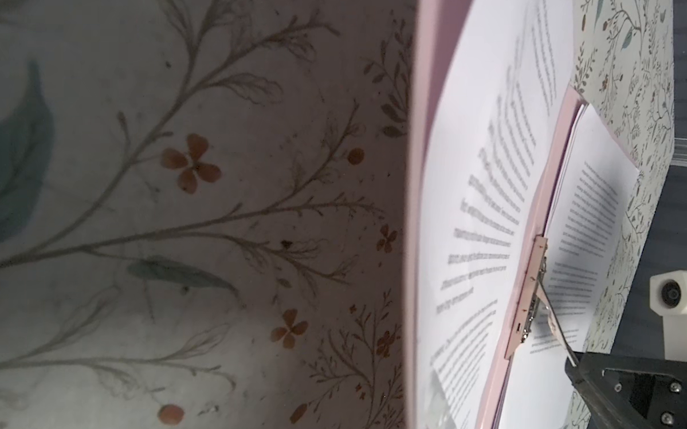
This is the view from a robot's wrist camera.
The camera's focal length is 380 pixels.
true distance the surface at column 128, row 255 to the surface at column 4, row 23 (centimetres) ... 4.8
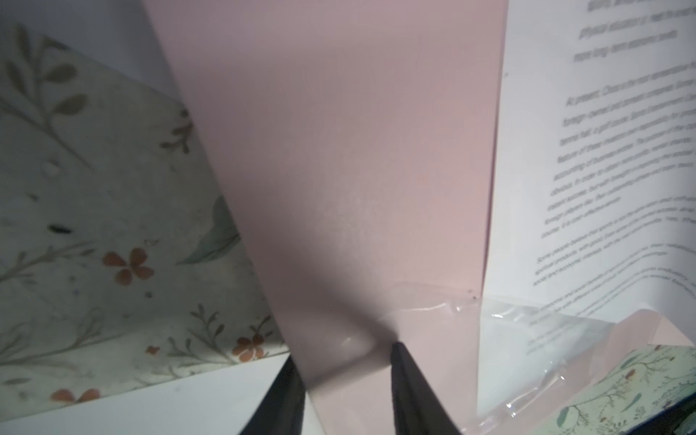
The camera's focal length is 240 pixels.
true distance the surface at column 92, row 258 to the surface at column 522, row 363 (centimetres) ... 20.1
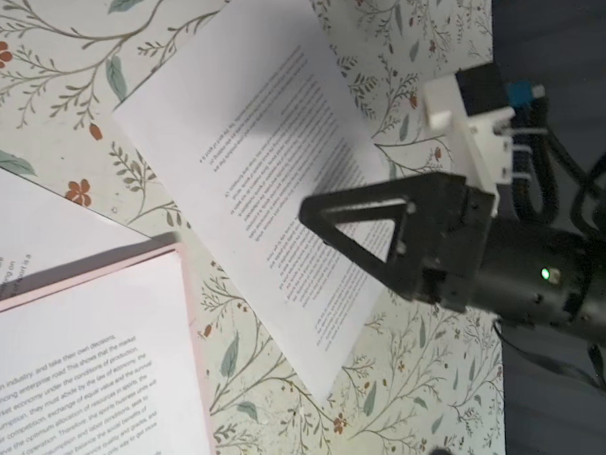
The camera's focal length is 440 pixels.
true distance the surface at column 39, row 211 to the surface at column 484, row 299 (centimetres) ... 26.1
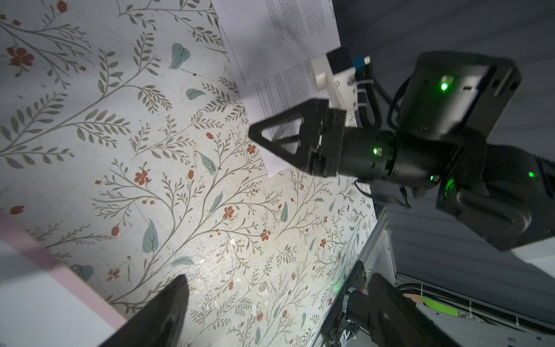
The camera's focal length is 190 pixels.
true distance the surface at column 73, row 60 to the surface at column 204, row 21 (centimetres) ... 14.0
